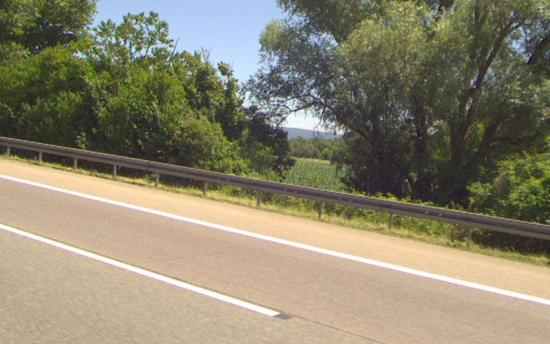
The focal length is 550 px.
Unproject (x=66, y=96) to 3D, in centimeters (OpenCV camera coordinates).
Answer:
(-857, -301, 2278)

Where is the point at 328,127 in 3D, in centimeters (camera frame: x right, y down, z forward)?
(281, -227, 2921)

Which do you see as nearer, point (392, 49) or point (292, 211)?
point (292, 211)

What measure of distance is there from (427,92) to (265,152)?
19.9ft

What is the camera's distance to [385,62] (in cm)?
1842

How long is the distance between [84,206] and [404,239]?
7103mm

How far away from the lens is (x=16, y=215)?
9.09m

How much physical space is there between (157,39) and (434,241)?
1718cm

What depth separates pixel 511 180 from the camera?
14.7 metres

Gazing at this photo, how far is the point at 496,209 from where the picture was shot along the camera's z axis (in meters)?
14.6

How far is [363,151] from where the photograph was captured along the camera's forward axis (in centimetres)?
2728

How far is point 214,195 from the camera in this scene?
1738 cm

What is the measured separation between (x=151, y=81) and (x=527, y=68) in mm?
15568

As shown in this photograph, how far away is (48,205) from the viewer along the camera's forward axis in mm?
10592

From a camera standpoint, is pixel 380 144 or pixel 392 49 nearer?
pixel 392 49

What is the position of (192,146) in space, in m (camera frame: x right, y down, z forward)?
(-3.00, -0.88, 20.14)

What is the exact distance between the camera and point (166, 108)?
2086 centimetres

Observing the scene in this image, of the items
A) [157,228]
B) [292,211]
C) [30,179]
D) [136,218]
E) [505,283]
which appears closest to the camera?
[505,283]

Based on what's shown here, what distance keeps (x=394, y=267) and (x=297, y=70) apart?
2005 cm

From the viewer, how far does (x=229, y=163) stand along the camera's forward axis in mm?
19227

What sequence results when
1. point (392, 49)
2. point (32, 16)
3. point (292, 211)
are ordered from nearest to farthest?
1. point (292, 211)
2. point (392, 49)
3. point (32, 16)

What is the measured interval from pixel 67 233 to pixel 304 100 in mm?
20132

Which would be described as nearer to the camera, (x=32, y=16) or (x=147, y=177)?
(x=147, y=177)
